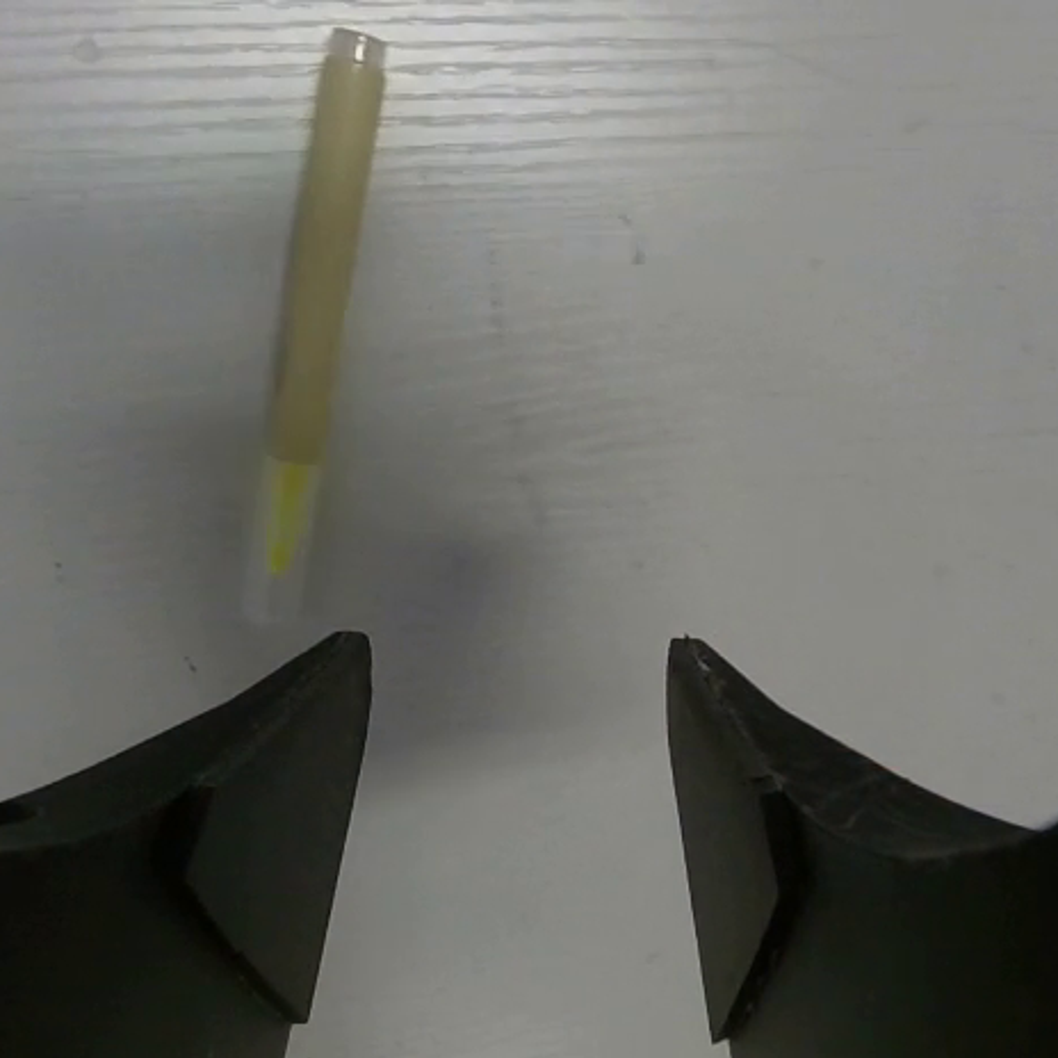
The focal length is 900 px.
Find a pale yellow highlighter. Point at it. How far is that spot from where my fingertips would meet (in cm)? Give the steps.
Where the fingertips would meet: at (513, 656), depth ≈ 14.9 cm
Pale yellow highlighter: at (352, 69), depth ≈ 17.0 cm
Forward = object depth - fingertip depth = 17.0 - 14.9 = 2.1 cm
Right of the fingertips ≈ -3.2 cm
Down from the fingertips ≈ -11.0 cm
Total distance = √(forward² + right² + down²) = √(2.1² + (-3.2)² + (-11.0)²) = 11.6 cm
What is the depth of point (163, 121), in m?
0.17
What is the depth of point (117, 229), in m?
0.17
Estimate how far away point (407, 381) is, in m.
0.20
